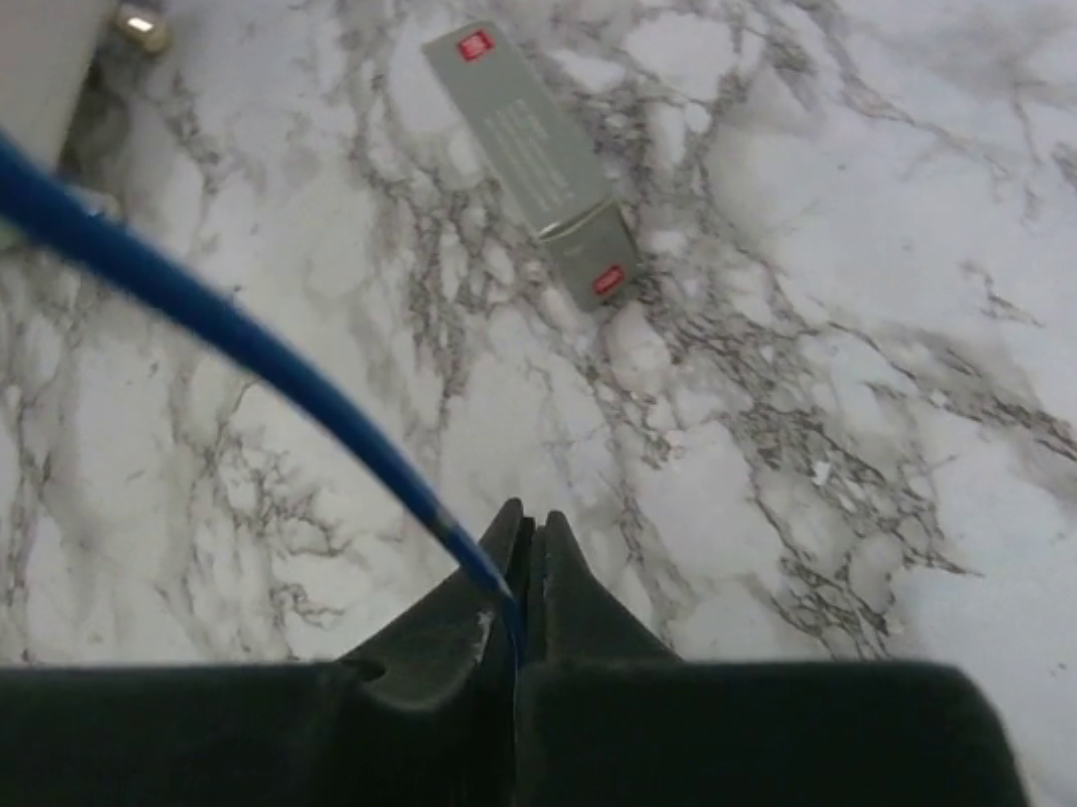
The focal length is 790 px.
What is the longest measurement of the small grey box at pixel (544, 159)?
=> Based on the photo, the length of the small grey box at pixel (544, 159) is estimated at 12.4 cm.
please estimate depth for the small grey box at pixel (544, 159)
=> The small grey box at pixel (544, 159) sits 28.1 cm from the camera.
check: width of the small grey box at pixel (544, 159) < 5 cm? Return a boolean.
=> True
